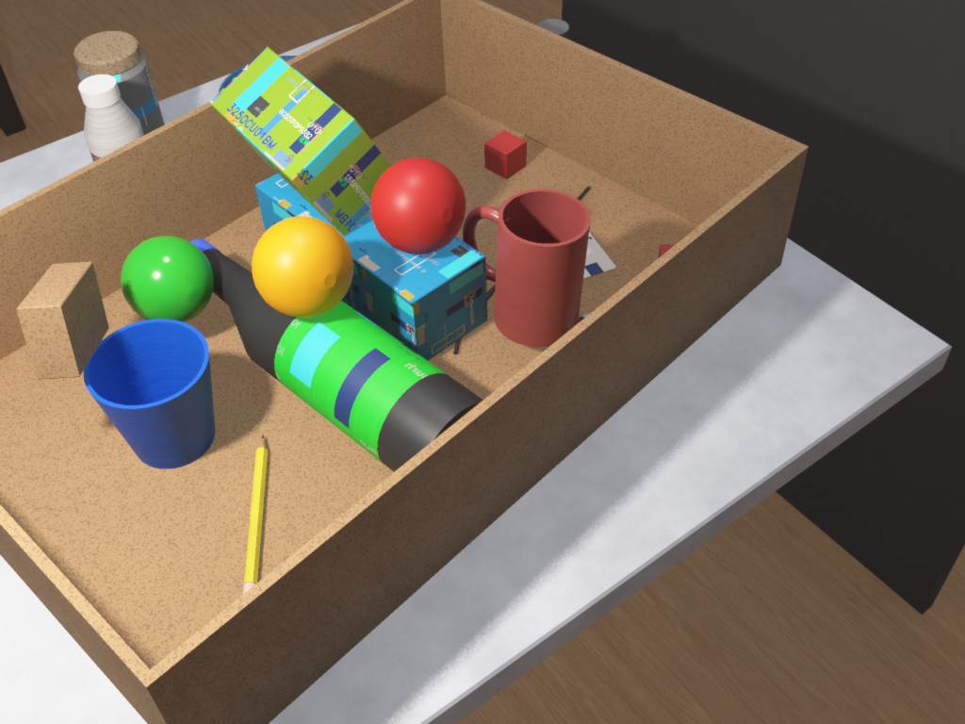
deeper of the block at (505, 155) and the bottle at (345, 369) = block
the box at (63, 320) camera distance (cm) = 67.7
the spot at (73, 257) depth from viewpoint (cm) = 84.8
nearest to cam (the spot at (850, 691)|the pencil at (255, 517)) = pencil at (255, 517)
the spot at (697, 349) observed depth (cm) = 83.5
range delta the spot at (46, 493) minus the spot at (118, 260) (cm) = -13.0
